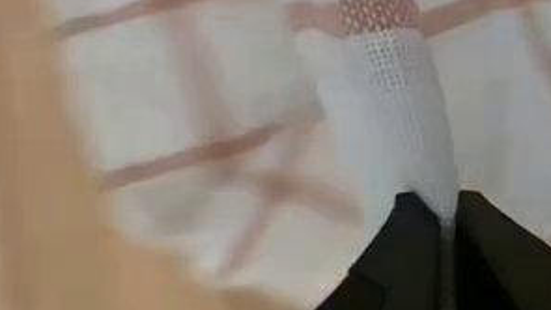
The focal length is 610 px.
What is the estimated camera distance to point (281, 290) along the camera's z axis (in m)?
0.25

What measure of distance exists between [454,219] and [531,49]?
6.23 inches

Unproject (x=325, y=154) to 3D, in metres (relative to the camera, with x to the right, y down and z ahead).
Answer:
(0.021, -0.001, 0.244)

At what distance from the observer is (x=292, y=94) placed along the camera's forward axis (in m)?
0.25

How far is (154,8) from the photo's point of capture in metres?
0.26

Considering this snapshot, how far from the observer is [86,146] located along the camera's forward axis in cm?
26.8

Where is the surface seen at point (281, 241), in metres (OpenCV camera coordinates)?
(0.003, 0.035, 0.251)

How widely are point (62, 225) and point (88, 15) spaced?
0.09m

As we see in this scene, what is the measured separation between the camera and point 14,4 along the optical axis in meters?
0.27

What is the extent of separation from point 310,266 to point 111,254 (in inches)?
3.36

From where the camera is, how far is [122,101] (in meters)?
0.26

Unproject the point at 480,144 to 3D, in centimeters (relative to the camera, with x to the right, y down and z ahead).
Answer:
(8.0, -0.4, 22.6)

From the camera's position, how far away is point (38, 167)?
27.5 centimetres

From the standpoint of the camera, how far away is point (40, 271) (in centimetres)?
27.9

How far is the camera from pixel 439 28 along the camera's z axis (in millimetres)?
226

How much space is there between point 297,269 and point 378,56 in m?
0.16

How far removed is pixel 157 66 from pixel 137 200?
0.186 ft

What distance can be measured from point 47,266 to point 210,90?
104mm
